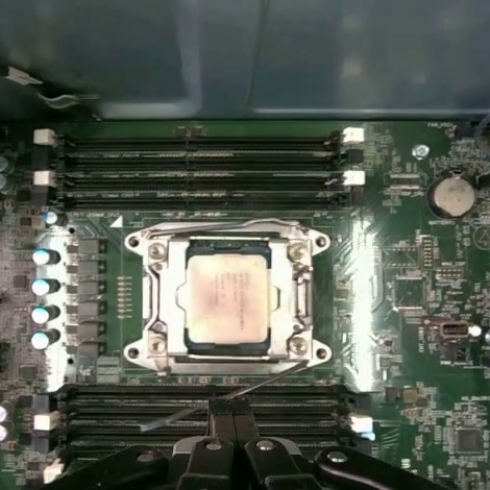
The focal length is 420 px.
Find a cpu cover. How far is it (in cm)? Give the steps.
Location: (169, 273)
Edge pixels: (144, 297), (311, 297)
Size in the image = 311 - 144 = 167 px
Physical size ~ 8.2 cm
Depth = focal length * physical size / size in the image = 420 * 8.2 / 167 = 20.6 cm
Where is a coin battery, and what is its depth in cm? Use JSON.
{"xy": [450, 192], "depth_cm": 20.4}
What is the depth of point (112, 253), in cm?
21.0
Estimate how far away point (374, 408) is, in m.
0.206
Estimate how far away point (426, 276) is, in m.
0.208
